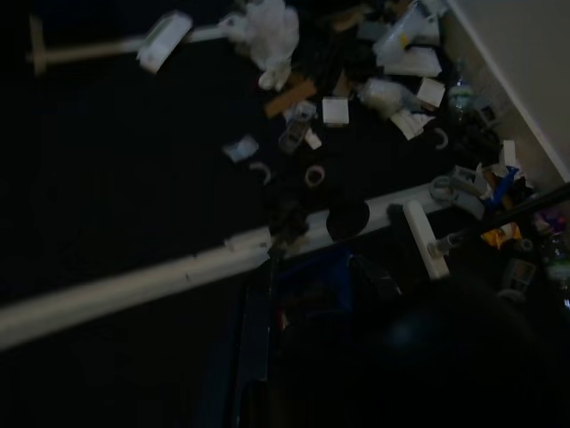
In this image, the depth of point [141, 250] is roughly fifty-seven centimetres.
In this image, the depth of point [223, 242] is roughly fifty-nine centimetres.
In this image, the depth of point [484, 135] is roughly sixty-nine centimetres.
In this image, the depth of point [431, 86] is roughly seventy-four centimetres.
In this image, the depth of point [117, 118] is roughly sixty-six centimetres.
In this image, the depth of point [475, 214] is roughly sixty-four centimetres.
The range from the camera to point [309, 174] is sixty-four centimetres.
